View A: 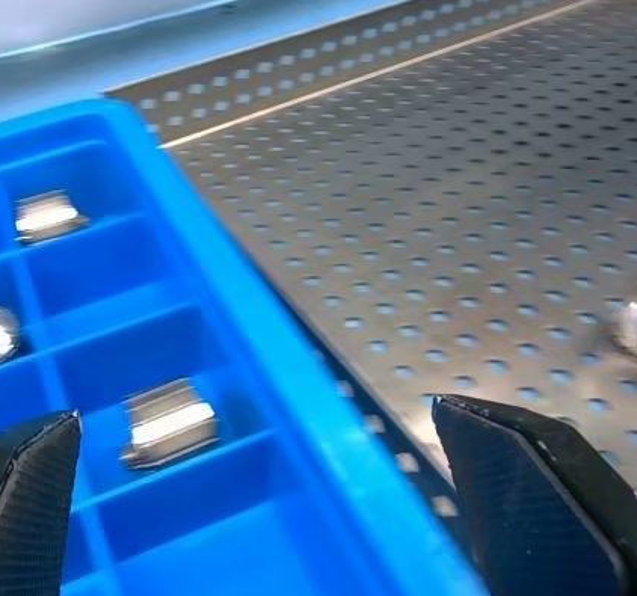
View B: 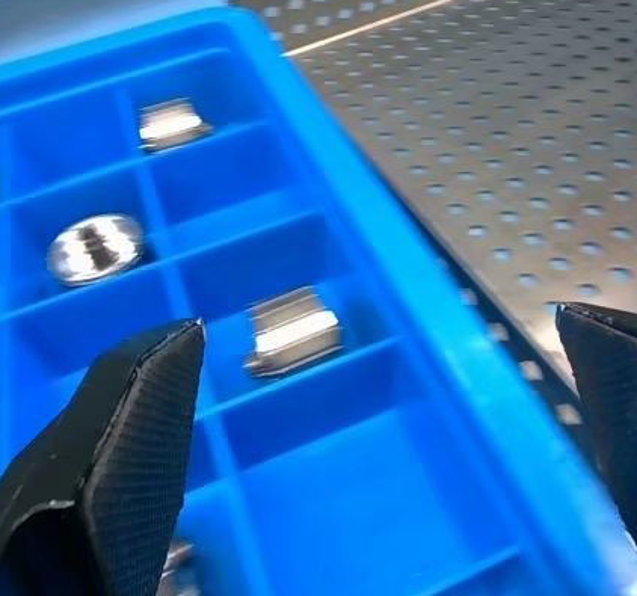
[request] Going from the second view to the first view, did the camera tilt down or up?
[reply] up
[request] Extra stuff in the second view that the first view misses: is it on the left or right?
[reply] left
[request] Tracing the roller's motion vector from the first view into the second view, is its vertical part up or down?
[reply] up
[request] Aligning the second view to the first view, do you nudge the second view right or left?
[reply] left
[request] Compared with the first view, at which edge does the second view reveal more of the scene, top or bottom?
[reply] bottom
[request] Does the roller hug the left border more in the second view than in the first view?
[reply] no
